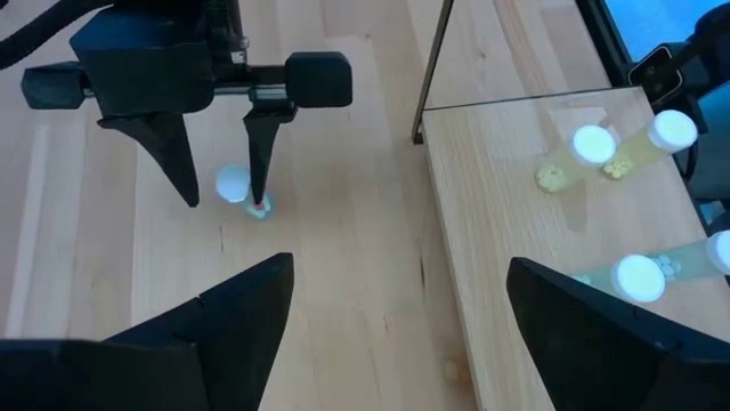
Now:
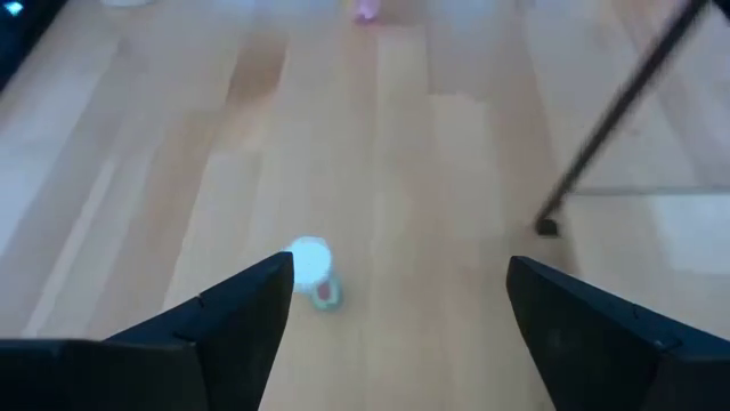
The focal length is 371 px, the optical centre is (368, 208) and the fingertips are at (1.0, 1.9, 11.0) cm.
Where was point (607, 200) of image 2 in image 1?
[450, 112]
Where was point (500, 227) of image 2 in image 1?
[388, 141]
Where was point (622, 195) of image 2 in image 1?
[457, 107]
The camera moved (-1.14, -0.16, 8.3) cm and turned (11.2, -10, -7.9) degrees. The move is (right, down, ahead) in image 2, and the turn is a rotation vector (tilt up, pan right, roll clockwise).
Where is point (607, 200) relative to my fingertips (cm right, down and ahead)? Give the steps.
In image 1: (450, 112)
Lens distortion: small
Corrected for the turn = (450, 112) rotated by (-11.2, 10, 7.9) degrees = (526, 200)
Parallax in x = 526 - 607 = -81 px
Pixels from centre = 526 - 368 = 158 px
Depth = (focal length · move right - pixels from centre · move ahead) / parallax = (371 · (-1.14) - 158 · 8.3) / (-81) = (-422.94 - 1311.4) / (-81) = -1734.34 / (-81) = 21.4 cm
Right of the camera ≈ 14.0 cm
Down from the camera ≈ -0.5 cm
Offset = (right, down, depth) - fingertips = (14.0, -0.5, 21.4) - (1.0, 1.9, 11.0) = (13.0, -2.4, 10.4) cm
Is that point where the fingertips would close? no
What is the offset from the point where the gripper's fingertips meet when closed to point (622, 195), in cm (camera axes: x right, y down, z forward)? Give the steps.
In image 1: (457, 107)
Lens distortion: small
Corrected for the turn = (457, 107) rotated by (-11.2, 10, 7.9) degrees = (534, 196)
Parallax in x = 534 - 622 = -88 px
Pixels from centre = 534 - 368 = 166 px
Depth = (focal length · move right - pixels from centre · move ahead) / parallax = (371 · (-1.14) - 166 · 8.3) / (-88) = (-422.94 - 1377.8) / (-88) = -1800.74 / (-88) = 20.5 cm
Right of the camera ≈ 14.2 cm
Down from the camera ≈ -0.7 cm
Offset = (right, down, depth) - fingertips = (14.2, -0.7, 20.5) - (1.0, 1.9, 11.0) = (13.2, -2.6, 9.5) cm
Is that point where the fingertips would close? no
